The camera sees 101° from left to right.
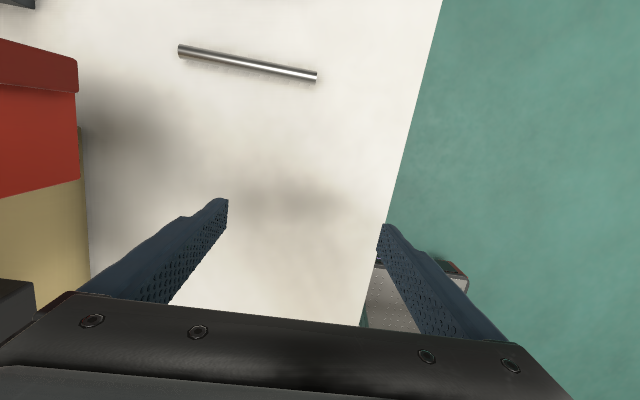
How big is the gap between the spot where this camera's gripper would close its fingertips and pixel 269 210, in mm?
86

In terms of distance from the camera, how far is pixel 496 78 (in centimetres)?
106.0

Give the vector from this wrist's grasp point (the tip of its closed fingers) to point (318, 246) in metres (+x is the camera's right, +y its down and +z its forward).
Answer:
(0.010, 0.032, 0.089)

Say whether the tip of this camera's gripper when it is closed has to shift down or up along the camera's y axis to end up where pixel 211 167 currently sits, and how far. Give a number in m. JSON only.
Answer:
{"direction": "up", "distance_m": 0.053}

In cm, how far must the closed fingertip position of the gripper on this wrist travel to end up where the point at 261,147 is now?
10.2

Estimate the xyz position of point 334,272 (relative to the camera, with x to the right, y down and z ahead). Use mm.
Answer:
(17, 84, 306)

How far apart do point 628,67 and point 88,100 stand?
5.693 feet

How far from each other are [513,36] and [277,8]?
3.947 feet

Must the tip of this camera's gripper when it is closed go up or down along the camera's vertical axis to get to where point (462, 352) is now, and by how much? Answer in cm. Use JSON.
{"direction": "down", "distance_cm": 2.2}

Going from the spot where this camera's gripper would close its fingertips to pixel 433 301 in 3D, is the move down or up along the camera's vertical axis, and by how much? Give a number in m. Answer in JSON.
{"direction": "down", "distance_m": 0.027}

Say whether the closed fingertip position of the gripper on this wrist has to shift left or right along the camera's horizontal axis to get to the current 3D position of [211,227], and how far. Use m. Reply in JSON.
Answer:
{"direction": "left", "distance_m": 0.056}

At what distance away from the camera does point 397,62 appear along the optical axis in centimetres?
24.7

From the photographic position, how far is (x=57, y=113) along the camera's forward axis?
0.132 metres

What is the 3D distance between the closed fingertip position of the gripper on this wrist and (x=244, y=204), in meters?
0.100

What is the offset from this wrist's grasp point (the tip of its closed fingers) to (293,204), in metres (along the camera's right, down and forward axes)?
(-0.017, -0.015, 0.074)

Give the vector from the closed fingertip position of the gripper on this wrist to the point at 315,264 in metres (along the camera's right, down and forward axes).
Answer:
(0.006, 0.053, 0.095)

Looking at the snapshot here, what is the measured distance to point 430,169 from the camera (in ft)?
3.778

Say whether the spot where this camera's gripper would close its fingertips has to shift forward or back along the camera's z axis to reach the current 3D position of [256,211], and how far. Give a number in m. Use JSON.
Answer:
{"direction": "forward", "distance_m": 0.074}

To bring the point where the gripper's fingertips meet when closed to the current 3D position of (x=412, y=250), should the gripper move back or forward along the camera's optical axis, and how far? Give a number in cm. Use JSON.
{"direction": "back", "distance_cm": 4.3}

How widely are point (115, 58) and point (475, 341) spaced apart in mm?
324
